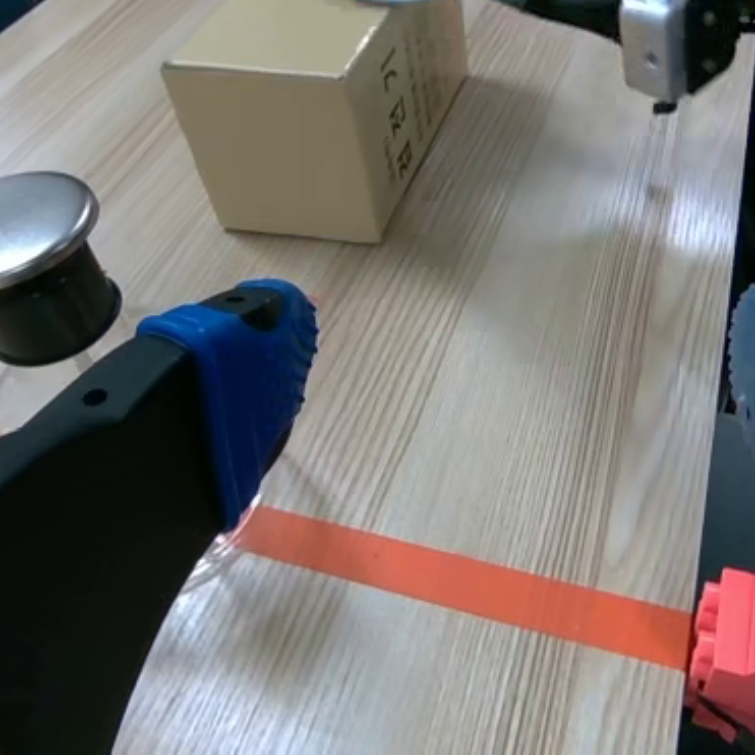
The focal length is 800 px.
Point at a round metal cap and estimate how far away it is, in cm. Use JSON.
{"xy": [13, 226], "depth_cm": 22.0}
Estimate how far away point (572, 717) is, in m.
0.259
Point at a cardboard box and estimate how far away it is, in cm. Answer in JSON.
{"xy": [312, 98], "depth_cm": 37.1}
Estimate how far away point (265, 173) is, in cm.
41.3
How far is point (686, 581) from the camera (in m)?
0.286
